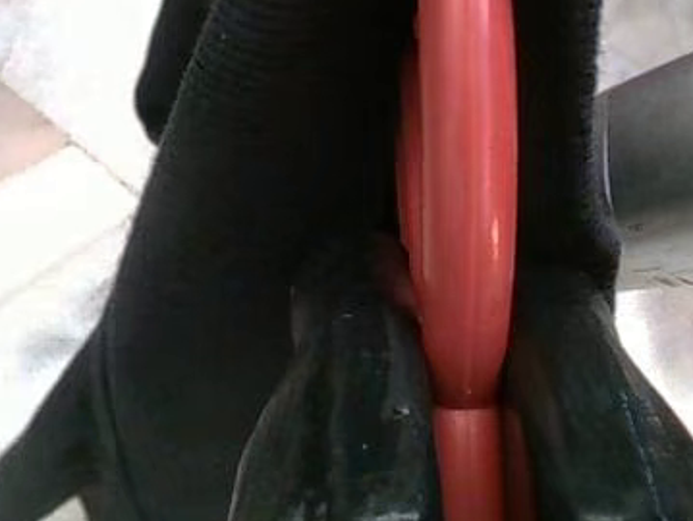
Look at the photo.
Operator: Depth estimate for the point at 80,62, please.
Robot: 0.957 m
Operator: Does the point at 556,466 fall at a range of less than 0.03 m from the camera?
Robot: No
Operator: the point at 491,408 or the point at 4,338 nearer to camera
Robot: The point at 491,408
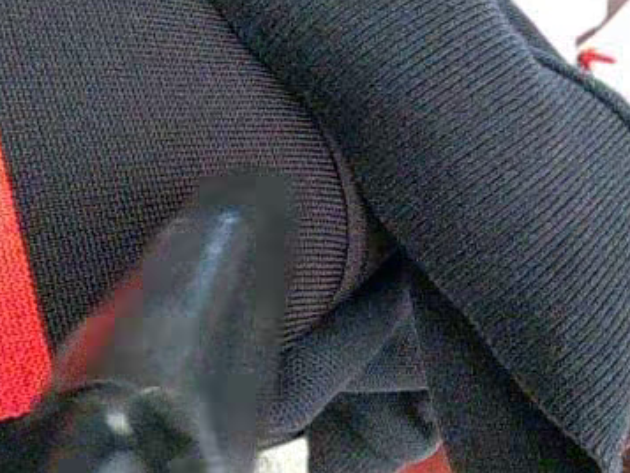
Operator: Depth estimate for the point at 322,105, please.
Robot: 0.115 m
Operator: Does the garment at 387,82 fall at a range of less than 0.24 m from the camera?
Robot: Yes
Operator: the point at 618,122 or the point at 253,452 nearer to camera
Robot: The point at 253,452
